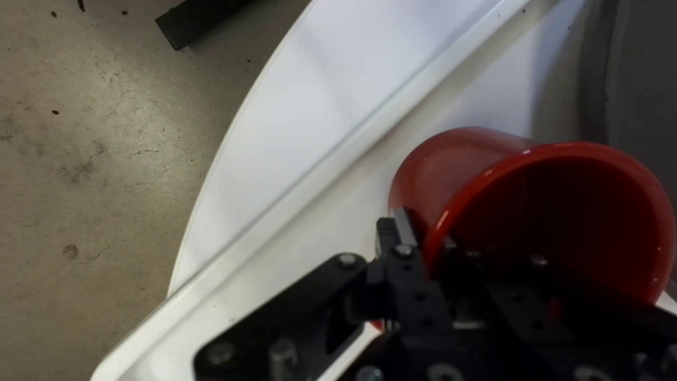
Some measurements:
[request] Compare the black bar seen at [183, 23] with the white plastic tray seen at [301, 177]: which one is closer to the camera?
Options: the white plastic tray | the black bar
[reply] the white plastic tray
